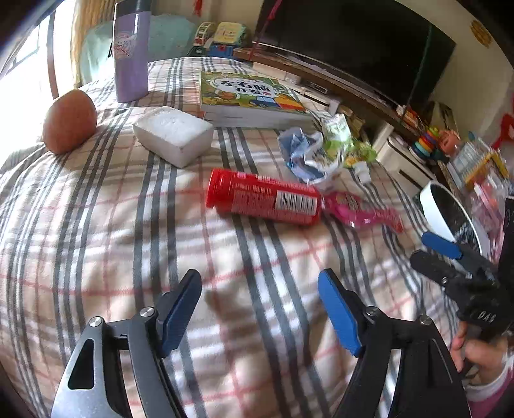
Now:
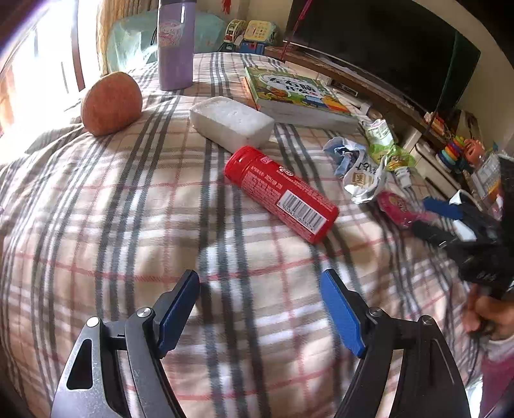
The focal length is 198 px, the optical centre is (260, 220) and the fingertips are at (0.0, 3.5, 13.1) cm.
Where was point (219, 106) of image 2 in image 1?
[159, 117]
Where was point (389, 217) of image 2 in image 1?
[338, 218]
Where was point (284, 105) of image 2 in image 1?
[230, 108]
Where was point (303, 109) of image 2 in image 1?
[251, 111]
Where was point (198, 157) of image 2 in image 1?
[139, 171]
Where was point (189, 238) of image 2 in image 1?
[125, 253]
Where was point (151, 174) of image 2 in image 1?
[97, 191]
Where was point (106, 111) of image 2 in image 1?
[61, 130]
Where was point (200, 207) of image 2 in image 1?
[136, 221]
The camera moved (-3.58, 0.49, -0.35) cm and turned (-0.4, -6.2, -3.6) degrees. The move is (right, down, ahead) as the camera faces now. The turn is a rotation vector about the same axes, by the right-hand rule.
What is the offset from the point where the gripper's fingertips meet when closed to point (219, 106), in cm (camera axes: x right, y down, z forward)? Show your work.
Same point in image 1: (159, 117)
Lens distortion: too large to triangulate
Depth ≈ 17.9 cm
Right of the camera ≈ -4.3 cm
Down from the camera ≈ -11.9 cm
From the fingertips = (right, down, depth) − fingertips = (-4.3, -11.9, 17.9) − (0.0, 3.5, 13.1) = (-4.3, -15.4, 4.8) cm
Would closing now pinch that exact spot? no
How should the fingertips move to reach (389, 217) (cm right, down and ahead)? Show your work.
Same point in image 1: (338, 218)
Lens distortion: too large to triangulate
Depth ≈ 16.2 cm
Right of the camera ≈ 12.5 cm
Down from the camera ≈ -0.3 cm
From the fingertips = (right, down, depth) − fingertips = (12.5, -0.3, 16.2) − (0.0, 3.5, 13.1) = (12.5, -3.8, 3.1) cm
Would closing now pinch that exact spot? no
